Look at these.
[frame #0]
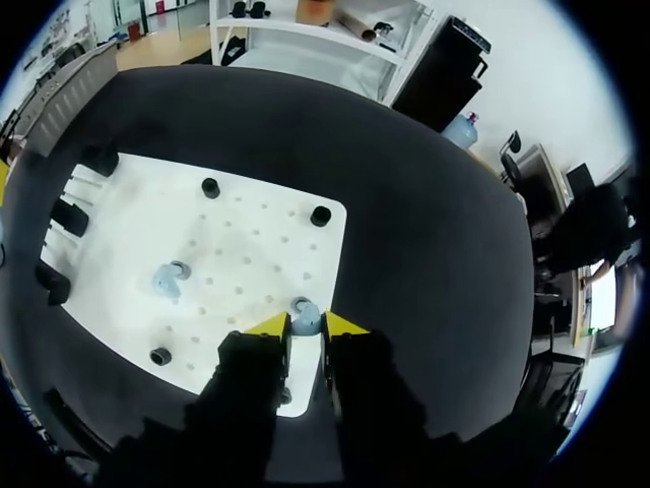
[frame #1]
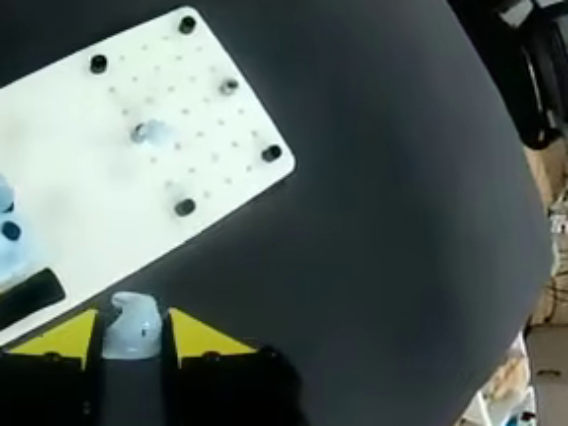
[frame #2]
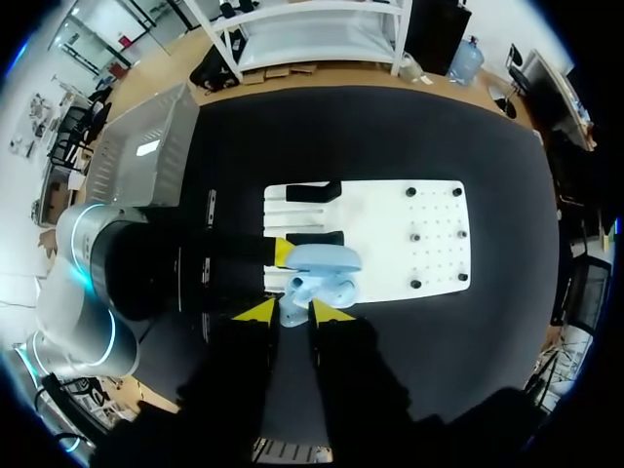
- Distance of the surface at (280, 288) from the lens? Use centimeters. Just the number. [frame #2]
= 26.1
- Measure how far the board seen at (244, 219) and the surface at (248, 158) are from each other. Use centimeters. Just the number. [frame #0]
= 5.7
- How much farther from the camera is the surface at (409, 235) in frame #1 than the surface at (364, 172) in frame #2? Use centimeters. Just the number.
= 12.2
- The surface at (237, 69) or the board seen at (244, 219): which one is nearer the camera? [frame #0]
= board seen at (244, 219)
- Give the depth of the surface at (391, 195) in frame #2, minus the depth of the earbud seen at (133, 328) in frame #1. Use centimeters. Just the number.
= 15.0
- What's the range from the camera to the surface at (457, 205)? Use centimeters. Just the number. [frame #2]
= 23.3
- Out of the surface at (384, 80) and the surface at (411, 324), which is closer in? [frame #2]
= surface at (411, 324)
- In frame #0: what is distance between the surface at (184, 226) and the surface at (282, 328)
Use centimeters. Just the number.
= 10.0
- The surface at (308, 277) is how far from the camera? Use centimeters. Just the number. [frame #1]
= 32.8
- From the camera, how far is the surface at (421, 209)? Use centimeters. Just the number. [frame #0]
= 18.6
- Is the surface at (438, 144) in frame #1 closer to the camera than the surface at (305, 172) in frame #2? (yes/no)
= No.
